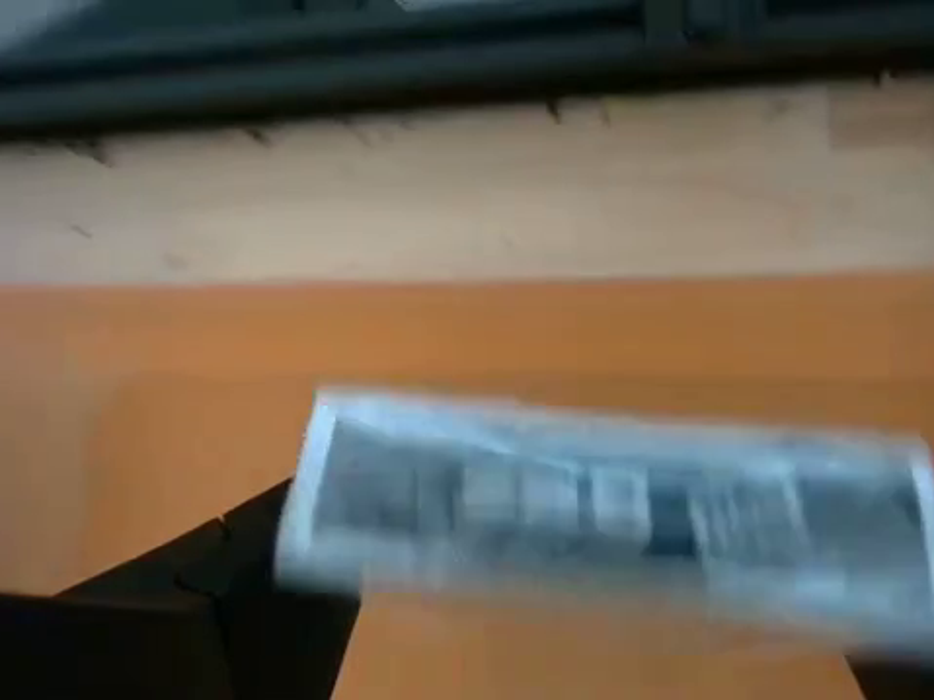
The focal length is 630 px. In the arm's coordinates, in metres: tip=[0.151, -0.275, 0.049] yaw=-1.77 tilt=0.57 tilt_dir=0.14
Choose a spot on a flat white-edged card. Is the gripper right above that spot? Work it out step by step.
Flat white-edged card: at (619, 511)
Where the gripper would land: (578, 463)
Gap right in the image ≈ 0.008 m
Gap up in the image ≈ -0.006 m
Image right, in the arm's axes = (cos(yaw), sin(yaw)) = (cos(-1.77), sin(-1.77)) = (-0.198, -0.980)
Image up, in the arm's axes = (-sin(yaw), cos(yaw)) = (0.980, -0.198)
Move = gap right * image right + gap up * image up = 0.008 * (-0.198, -0.980) + (-0.006) * (0.980, -0.198) = (-0.007, -0.007) m
New position = tip + move = (0.151, -0.275) + (-0.007, -0.007) = (0.144, -0.282) m
Distance to move = sqrt((-0.007)^2 + (-0.007)^2) = 0.010 m
Lined up (within 0.02 m)? 0.010 < 0.02, so yes
